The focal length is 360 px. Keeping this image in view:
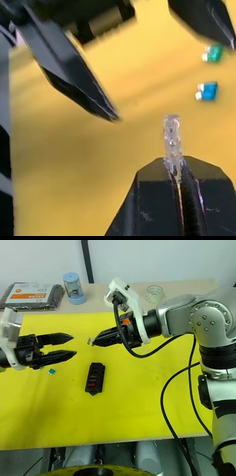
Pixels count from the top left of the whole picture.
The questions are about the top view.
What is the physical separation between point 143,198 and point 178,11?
0.503 feet

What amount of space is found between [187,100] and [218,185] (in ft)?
0.881

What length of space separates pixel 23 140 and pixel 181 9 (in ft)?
0.863

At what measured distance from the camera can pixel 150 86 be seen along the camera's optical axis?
365 mm

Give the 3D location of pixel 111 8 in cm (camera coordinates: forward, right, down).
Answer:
(20.3, -0.3, -5.9)

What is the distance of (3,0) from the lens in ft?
0.558

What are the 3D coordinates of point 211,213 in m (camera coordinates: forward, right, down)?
(0.067, 0.018, 0.018)

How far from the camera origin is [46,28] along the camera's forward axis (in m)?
0.166

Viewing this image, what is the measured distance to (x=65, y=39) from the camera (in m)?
0.161

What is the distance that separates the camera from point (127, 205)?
71mm

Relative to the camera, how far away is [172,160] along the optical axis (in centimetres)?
8.9

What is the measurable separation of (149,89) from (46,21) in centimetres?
20.4

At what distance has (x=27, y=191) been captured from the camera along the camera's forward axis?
0.362 m

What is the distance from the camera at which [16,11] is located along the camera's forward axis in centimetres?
17.2
